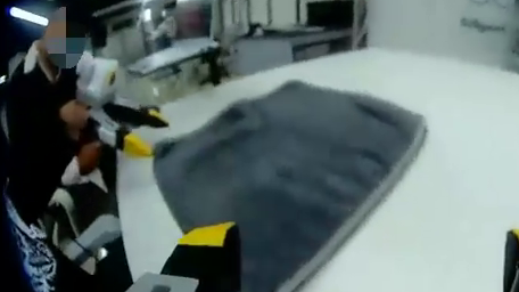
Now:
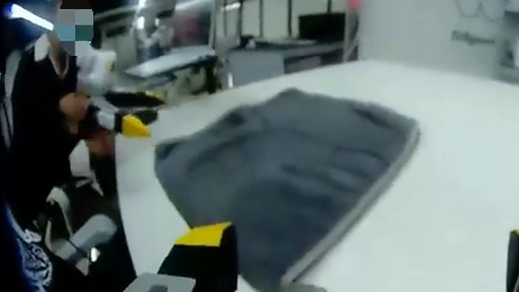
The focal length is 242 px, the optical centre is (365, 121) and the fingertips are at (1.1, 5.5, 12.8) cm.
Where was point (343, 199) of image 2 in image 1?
[340, 207]
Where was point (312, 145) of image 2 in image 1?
[311, 144]
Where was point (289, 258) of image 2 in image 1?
[281, 274]
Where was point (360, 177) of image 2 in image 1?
[360, 181]
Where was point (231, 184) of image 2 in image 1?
[227, 187]
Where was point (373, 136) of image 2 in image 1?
[376, 134]
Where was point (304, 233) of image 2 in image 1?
[298, 246]
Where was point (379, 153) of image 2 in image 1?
[382, 153]
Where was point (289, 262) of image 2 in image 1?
[281, 279]
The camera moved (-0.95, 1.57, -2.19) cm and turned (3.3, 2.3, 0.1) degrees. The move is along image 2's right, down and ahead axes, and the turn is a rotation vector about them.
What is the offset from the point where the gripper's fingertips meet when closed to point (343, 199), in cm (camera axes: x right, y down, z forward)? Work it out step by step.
Match in image 1: (340, 207)
Lens distortion: small
Without the rotation = (340, 207) rotated by (-3.3, -2.3, -0.1) degrees = (330, 224)
Parallax in y = 224 − 199 = 25 px
Pixels from centre = 224 − 121 = 103 px
Depth = (focal length × move down − pixels from centre × move ahead) / parallax = (242 × 1.57 − 103 × (-2.19)) / 25 = (379.94 − (-225.57)) / 25 = 605.51 / 25 = 24.2 cm
Right of the camera ≈ -2.3 cm
Down from the camera ≈ 8.0 cm
Offset = (right, down, depth) − fingertips = (-2.3, 8.0, 24.2) − (1.1, 5.5, 12.8) = (-3.4, 2.5, 11.4) cm
Would the fingertips close on that exact spot? no
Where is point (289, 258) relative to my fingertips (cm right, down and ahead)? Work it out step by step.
Match in image 1: (281, 274)
Lens distortion: too large to triangulate
Depth ≈ 16.1 cm
Right of the camera ≈ -5.9 cm
Down from the camera ≈ 10.7 cm
Offset = (right, down, depth) − fingertips = (-5.9, 10.7, 16.1) − (1.1, 5.5, 12.8) = (-7.0, 5.2, 3.3) cm
Would the fingertips close on that exact spot? no
